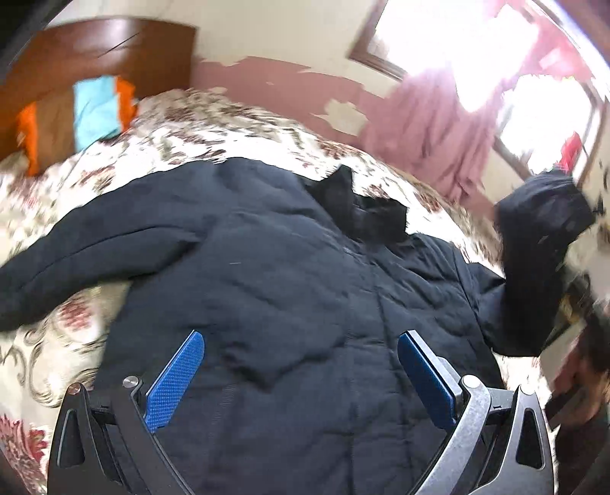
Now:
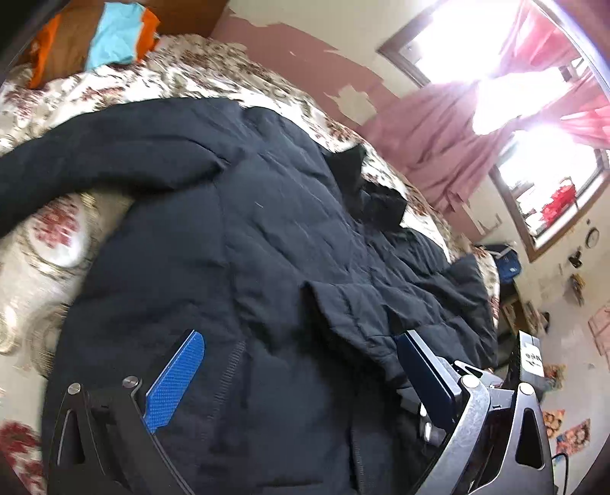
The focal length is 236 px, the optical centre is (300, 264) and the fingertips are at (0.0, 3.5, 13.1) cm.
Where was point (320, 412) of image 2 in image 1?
[315, 437]
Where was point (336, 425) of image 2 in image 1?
[333, 447]
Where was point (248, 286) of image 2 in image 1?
[232, 338]
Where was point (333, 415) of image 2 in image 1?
[330, 438]
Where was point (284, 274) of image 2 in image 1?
[268, 319]
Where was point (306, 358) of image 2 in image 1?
[298, 390]
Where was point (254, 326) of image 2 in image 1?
[243, 370]
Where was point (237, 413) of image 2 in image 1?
[232, 444]
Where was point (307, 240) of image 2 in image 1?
[292, 280]
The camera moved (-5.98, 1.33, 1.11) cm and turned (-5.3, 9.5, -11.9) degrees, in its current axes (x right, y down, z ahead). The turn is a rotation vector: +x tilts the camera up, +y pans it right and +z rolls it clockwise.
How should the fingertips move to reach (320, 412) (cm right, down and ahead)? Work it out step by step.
Match in image 1: (315, 437)
Lens distortion: too large to triangulate
Estimated depth: about 14.8 cm
Right of the camera: about 1.4 cm
Down from the camera: about 10.8 cm
Offset = (right, down, depth) - fingertips = (1.4, 10.8, 14.8) - (0.0, 3.5, 13.1) = (1.4, 7.3, 1.7) cm
Between the fingers? no
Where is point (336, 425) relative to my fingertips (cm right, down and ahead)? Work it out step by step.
Match in image 1: (333, 447)
Lens distortion: too large to triangulate
Estimated depth: about 14.5 cm
Right of the camera: about 2.6 cm
Down from the camera: about 12.0 cm
Offset = (right, down, depth) - fingertips = (2.6, 12.0, 14.5) - (0.0, 3.5, 13.1) = (2.6, 8.5, 1.4) cm
Between the fingers? no
